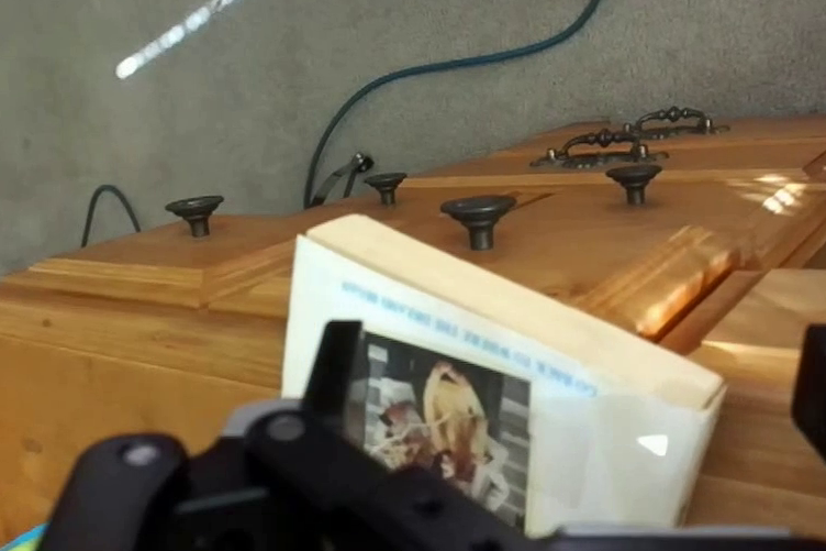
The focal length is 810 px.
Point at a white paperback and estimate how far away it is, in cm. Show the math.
Pixel: (524, 400)
Endpoints: (290, 307), (692, 483)
Span in the image = √((692 − 290)² + (483 − 307)²) = 439 px
Actual span ≈ 10.3 cm
Depth = focal length × actual span ÷ span in the image = 810 × 10.3 ÷ 439 = 19.0 cm
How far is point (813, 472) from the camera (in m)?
0.17
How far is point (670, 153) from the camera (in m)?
0.62
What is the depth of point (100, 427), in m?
0.34
